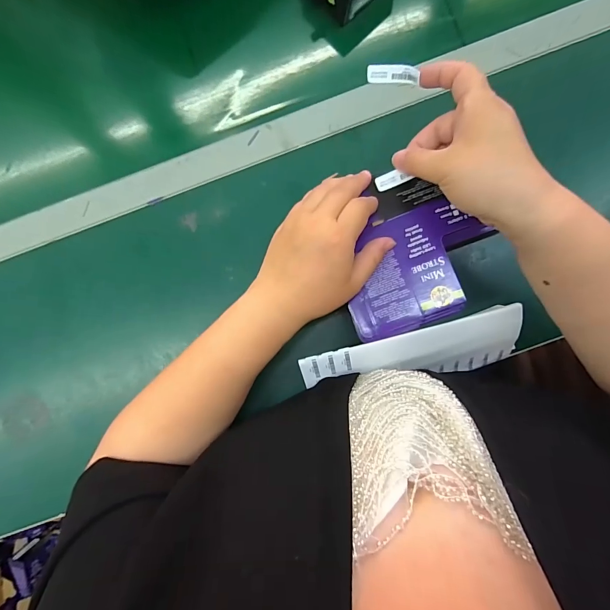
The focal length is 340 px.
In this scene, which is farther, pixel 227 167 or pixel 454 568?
pixel 227 167

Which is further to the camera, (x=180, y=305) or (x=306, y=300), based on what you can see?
(x=180, y=305)

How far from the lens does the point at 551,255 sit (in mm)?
250

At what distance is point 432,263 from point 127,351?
34.3 centimetres

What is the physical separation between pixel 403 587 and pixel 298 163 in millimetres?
381

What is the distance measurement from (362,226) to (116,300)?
0.294 m

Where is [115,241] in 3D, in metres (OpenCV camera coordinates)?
(-0.220, -0.073, 0.398)

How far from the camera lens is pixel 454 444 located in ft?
0.729

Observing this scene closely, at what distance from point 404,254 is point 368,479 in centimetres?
18.9

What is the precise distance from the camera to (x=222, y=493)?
23.6cm

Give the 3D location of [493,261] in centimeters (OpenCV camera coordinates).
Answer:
(20.4, -4.8, 37.1)

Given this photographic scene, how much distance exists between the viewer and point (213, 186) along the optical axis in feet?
1.299

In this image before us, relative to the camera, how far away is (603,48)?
386mm

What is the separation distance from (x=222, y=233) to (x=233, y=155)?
0.092 m

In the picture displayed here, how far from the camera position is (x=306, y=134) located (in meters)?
0.394

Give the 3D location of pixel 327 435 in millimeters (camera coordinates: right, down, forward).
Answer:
(16, 89, 234)

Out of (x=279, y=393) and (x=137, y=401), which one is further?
(x=279, y=393)

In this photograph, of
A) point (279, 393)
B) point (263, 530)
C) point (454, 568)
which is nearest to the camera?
point (454, 568)

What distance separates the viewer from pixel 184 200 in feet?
1.297

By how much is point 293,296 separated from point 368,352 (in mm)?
102

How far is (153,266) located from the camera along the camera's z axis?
1.294 feet

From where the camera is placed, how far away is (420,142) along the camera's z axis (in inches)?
11.47

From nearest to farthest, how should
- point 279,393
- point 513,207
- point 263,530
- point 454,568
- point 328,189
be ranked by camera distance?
point 454,568 → point 263,530 → point 513,207 → point 328,189 → point 279,393
